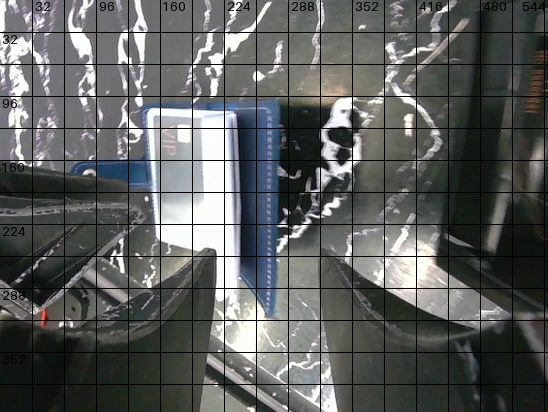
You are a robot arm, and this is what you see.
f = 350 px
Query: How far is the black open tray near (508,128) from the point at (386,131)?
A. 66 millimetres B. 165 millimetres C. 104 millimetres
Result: A
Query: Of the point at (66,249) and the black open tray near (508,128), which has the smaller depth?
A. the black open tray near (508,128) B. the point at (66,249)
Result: A
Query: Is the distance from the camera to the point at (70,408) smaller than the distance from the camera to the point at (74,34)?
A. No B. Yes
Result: B
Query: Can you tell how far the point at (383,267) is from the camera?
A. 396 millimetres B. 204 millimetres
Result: B
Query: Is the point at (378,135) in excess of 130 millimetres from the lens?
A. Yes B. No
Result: A
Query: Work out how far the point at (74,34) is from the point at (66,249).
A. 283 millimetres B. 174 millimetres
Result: B
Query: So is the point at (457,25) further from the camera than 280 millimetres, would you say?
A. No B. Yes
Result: A
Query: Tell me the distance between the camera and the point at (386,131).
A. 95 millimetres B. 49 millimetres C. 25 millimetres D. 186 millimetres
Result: D
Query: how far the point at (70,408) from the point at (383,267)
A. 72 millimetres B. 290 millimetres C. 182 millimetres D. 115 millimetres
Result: C
